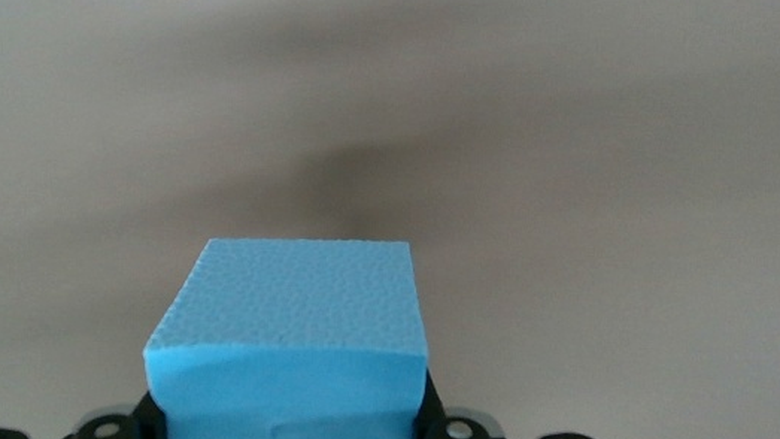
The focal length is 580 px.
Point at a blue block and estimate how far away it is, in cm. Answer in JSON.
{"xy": [287, 357], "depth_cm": 11.8}
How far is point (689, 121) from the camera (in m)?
0.280
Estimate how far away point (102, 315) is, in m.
0.327
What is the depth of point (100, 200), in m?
0.300
